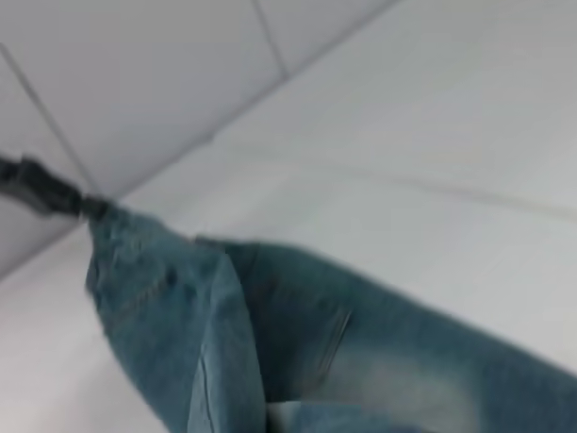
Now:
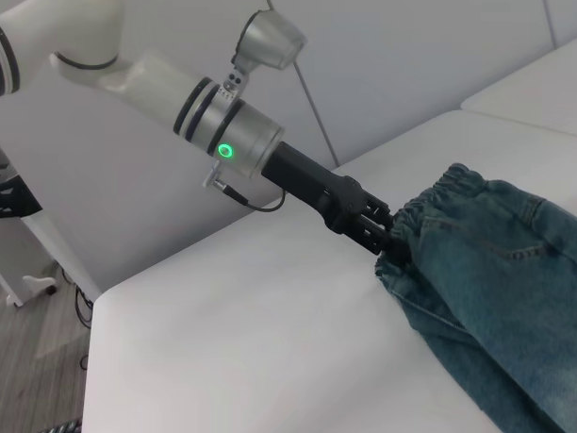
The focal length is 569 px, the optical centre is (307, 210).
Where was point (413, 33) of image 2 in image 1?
[160, 79]
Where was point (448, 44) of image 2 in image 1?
[195, 87]
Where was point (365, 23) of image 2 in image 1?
[112, 73]
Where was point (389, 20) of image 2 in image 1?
[136, 69]
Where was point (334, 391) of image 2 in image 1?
[100, 411]
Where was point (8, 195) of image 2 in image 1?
out of view
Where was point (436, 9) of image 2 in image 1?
[178, 58]
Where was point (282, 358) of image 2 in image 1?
[54, 395]
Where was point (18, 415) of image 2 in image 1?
out of view
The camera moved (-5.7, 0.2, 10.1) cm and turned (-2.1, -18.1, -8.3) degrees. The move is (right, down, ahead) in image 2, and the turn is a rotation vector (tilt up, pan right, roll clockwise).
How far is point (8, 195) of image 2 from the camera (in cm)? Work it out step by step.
Same point in image 1: out of view, so can't triangulate
Depth ≈ 157.6 cm
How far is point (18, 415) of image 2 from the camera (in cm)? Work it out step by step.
Same point in image 1: out of view, so can't triangulate
Depth ≈ 216.2 cm
